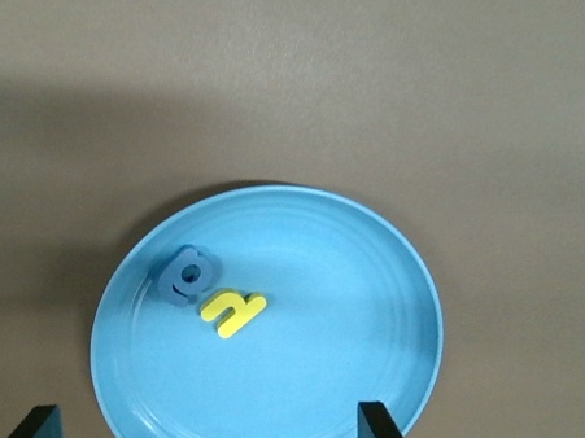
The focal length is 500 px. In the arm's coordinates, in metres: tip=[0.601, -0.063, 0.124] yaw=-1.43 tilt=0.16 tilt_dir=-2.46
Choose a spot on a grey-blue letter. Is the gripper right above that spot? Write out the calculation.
Grey-blue letter: pixel (187, 274)
Spot straight below the gripper: (204, 283)
Offset right in the image ≈ -0.008 m
Offset up in the image ≈ 0.004 m
Image right, in the arm's axes = (cos(yaw), sin(yaw)) = (cos(-1.43), sin(-1.43)) = (0.140, -0.990)
Image up, in the arm's axes = (-sin(yaw), cos(yaw)) = (0.990, 0.140)
Move = offset right × image right + offset up × image up = -0.008 × (0.140, -0.990) + 0.004 × (0.990, 0.140) = (0.003, 0.008) m
New position = tip + move = (0.601, -0.063) + (0.003, 0.008) = (0.604, -0.055) m
Distance to move = √(0.003² + 0.008²) = 0.009 m
Lined up (within 0.02 m)? 0.009 < 0.02, so yes
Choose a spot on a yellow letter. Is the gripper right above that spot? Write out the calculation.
Yellow letter: pixel (232, 312)
Spot straight below the gripper: (204, 283)
Offset right in the image ≈ 0.015 m
Offset up in the image ≈ -0.019 m
Image right, in the arm's axes = (cos(yaw), sin(yaw)) = (cos(-1.43), sin(-1.43)) = (0.140, -0.990)
Image up, in the arm's axes = (-sin(yaw), cos(yaw)) = (0.990, 0.140)
Move = offset right × image right + offset up × image up = 0.015 × (0.140, -0.990) + (-0.019) × (0.990, 0.140) = (-0.017, -0.018) m
New position = tip + move = (0.601, -0.063) + (-0.017, -0.018) = (0.584, -0.081) m
Distance to move = √((-0.017)² + (-0.018)²) = 0.025 m
Lined up (within 0.02 m)? 0.025 ≥ 0.02, so no
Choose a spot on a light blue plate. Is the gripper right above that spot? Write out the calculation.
Light blue plate: pixel (344, 328)
Spot straight below the gripper: (204, 283)
Offset right in the image ≈ 0.083 m
Offset up in the image ≈ -0.036 m
Image right, in the arm's axes = (cos(yaw), sin(yaw)) = (cos(-1.43), sin(-1.43)) = (0.140, -0.990)
Image up, in the arm's axes = (-sin(yaw), cos(yaw)) = (0.990, 0.140)
Move = offset right × image right + offset up × image up = 0.083 × (0.140, -0.990) + (-0.036) × (0.990, 0.140) = (-0.024, -0.087) m
New position = tip + move = (0.601, -0.063) + (-0.024, -0.087) = (0.577, -0.150) m
Distance to move = √((-0.024)² + (-0.087)²) = 0.090 m
Lined up (within 0.02 m)? 0.090 ≥ 0.02, so no
